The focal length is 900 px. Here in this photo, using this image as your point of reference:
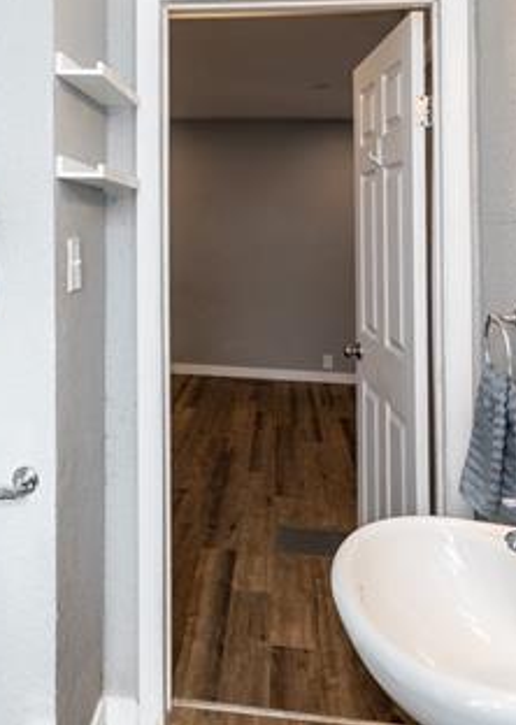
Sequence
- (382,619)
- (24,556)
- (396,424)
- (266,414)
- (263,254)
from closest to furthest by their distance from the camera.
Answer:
1. (382,619)
2. (24,556)
3. (396,424)
4. (266,414)
5. (263,254)

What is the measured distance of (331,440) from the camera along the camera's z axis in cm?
613

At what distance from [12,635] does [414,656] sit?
1023 millimetres

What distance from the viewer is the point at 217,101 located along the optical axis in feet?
24.0

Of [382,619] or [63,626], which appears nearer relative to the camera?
[382,619]

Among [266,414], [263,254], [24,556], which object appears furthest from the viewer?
[263,254]

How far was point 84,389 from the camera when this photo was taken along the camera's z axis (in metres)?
2.09

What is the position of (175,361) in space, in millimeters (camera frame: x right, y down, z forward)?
(-758, 32, 8255)

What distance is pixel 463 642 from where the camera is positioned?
1424mm

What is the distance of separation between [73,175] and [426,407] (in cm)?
113

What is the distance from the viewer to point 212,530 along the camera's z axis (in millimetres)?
4214

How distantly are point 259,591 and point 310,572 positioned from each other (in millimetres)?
306

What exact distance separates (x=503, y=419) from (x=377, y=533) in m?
0.52

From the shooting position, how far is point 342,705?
2.58 metres

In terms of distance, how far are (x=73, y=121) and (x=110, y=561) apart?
3.53 ft

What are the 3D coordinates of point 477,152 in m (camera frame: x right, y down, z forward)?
(0.52, -0.48, 2.35)

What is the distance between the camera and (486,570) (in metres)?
1.50

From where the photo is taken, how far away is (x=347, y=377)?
27.0ft

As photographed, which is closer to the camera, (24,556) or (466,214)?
(24,556)

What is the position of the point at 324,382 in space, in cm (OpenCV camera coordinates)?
(58, 22, 820)

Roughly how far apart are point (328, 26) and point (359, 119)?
208cm

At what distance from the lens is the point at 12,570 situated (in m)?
1.75
